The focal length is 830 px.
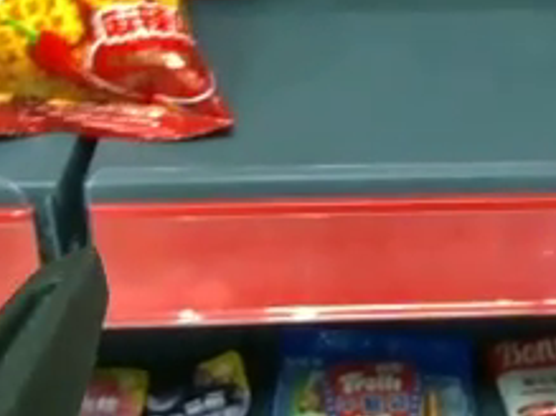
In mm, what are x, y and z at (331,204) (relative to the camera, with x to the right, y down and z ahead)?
(17, -1, 265)

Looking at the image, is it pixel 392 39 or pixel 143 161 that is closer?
pixel 143 161

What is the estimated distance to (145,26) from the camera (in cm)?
28.5

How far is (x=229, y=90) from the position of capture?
0.32 metres

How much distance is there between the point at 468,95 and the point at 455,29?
0.179 feet

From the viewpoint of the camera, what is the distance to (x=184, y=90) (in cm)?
29.3

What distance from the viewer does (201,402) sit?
2.241 feet

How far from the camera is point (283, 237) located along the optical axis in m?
0.27

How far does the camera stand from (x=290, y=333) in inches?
27.42

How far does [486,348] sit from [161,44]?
0.50 metres

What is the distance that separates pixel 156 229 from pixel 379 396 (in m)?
0.41

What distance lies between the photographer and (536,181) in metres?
0.26

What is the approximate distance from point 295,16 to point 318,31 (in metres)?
0.02

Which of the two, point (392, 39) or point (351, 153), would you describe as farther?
point (392, 39)

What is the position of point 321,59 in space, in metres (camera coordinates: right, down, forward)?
(0.017, -0.057, 0.336)

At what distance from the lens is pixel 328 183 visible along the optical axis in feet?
0.88

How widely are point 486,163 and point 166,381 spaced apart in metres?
0.50

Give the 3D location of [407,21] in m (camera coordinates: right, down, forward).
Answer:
(0.055, -0.077, 0.359)

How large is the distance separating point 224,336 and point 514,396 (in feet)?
0.81

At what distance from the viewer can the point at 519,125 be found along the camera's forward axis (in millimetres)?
287
